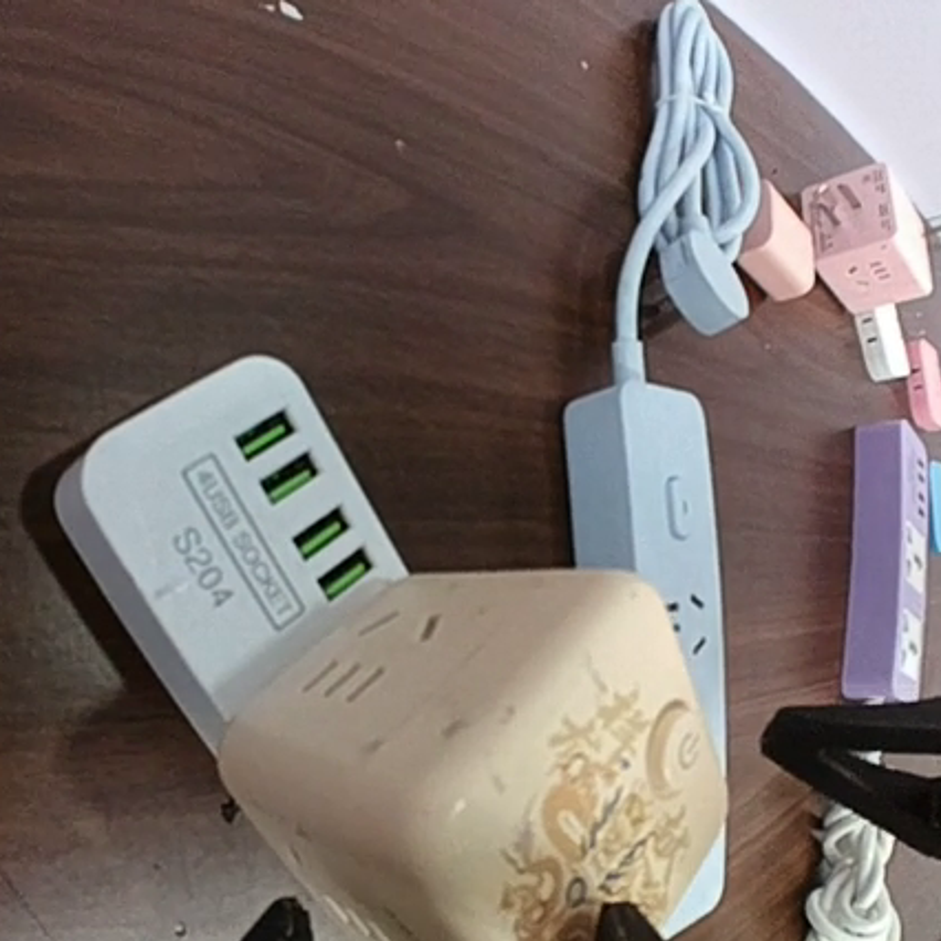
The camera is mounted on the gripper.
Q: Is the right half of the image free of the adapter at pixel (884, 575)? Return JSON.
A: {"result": "no"}
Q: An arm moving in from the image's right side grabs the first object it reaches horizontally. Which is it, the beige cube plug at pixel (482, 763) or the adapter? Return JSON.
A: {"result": "the adapter"}
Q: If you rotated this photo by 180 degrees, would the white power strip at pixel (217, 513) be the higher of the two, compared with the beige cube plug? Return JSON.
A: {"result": "no"}
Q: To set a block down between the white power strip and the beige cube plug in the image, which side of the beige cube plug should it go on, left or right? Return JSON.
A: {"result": "left"}
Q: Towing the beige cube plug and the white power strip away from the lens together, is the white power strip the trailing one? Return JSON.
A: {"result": "no"}
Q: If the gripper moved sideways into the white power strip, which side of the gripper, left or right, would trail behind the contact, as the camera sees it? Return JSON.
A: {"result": "right"}
